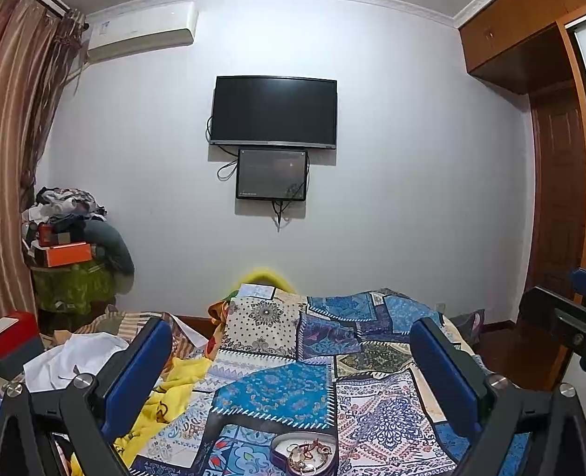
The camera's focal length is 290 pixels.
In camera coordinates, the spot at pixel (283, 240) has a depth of 1.7 metres.
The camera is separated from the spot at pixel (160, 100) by 1.6 metres.
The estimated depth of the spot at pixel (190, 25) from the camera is 1.4 metres.
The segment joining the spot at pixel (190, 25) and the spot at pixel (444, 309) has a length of 2.7 metres.
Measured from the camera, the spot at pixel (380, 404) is 0.4 metres away.
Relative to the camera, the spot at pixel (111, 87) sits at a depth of 1.5 metres.
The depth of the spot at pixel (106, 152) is 1.6 metres.
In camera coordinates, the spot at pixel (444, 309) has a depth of 1.9 metres.
